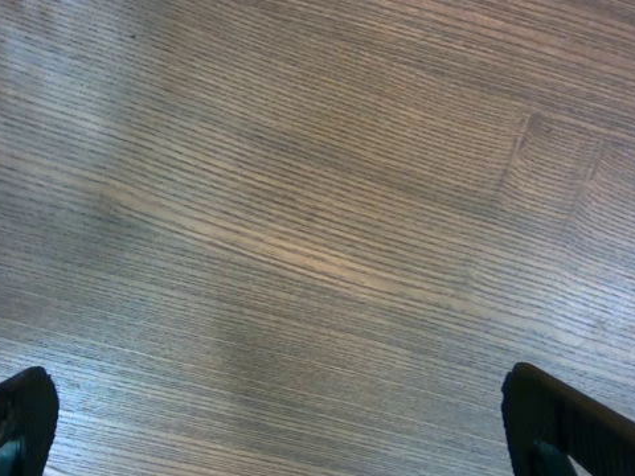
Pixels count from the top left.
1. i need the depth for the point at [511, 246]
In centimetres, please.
It's about 20.3 centimetres away.
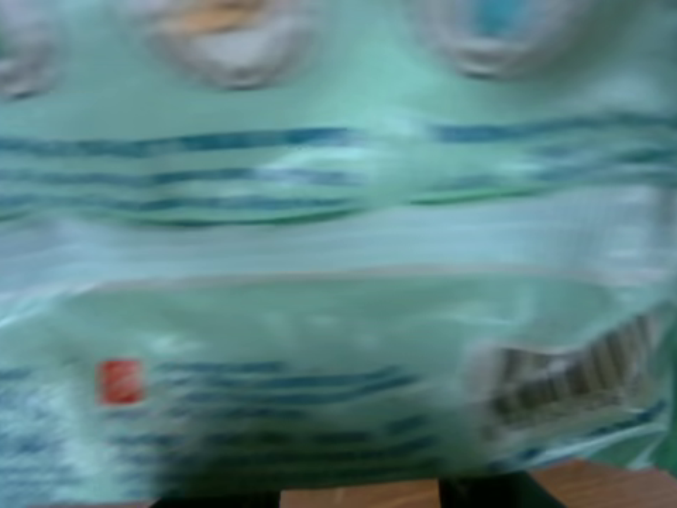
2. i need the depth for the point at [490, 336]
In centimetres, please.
It's about 7.0 centimetres away.
